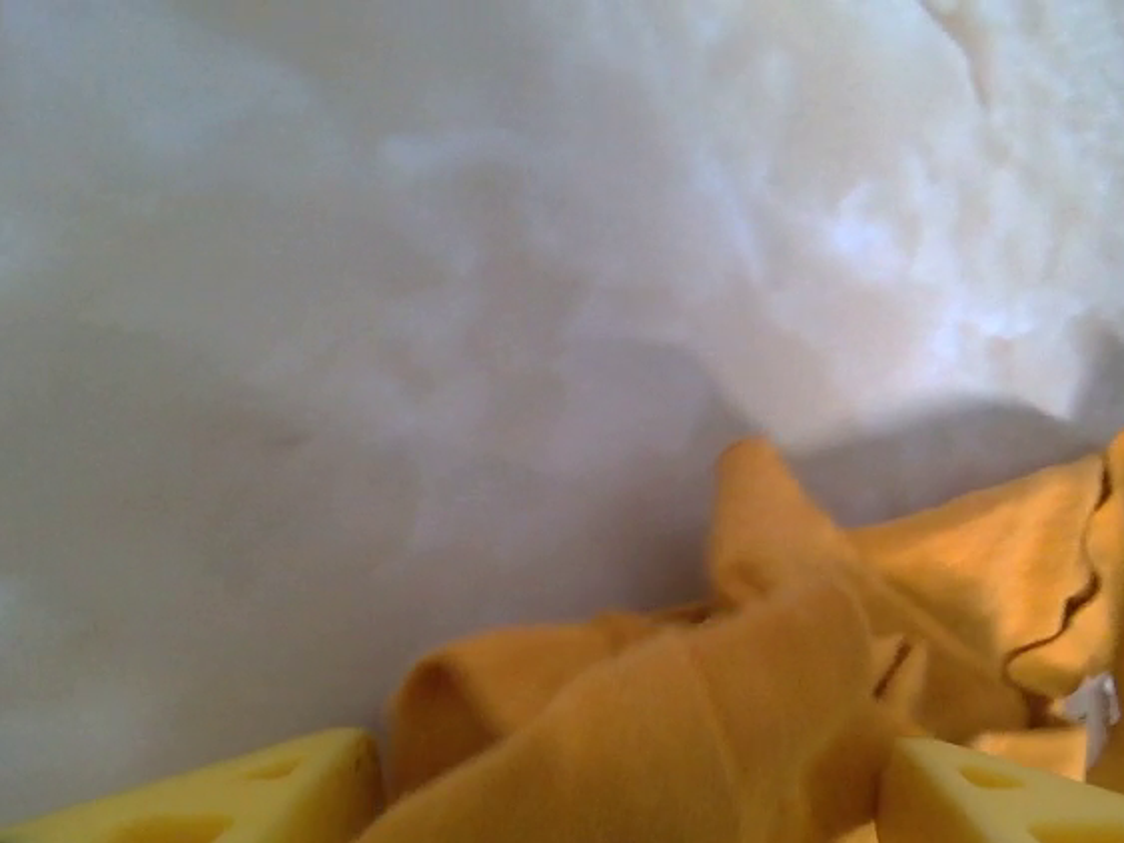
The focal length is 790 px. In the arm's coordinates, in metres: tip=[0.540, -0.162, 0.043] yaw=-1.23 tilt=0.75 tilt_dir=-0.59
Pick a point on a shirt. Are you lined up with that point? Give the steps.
Shirt: pixel (659, 740)
Where the gripper would land if lowered straight down: (632, 772)
Error right in the picture: about -0.006 m (as if seen from straight overhead; perspective puts the point's pixel right of the landing spot)
Error up in the picture: about 0.010 m
Picture right, in the arm's axes = (cos(yaw), sin(yaw)) = (cos(-1.23), sin(-1.23)) = (0.334, -0.942)
Picture up, in the arm's axes = (-sin(yaw), cos(yaw)) = (0.942, 0.334)
Move = error right * picture right + error up * picture up = -0.006 * (0.334, -0.942) + 0.010 * (0.942, 0.334) = (0.007, 0.009) m
New position = tip + move = (0.540, -0.162) + (0.007, 0.009) = (0.547, -0.153) m
Distance to move = sqrt(0.007^2 + 0.009^2) = 0.011 m
Lined up (within 0.02 m)? 0.011 < 0.02, so yes
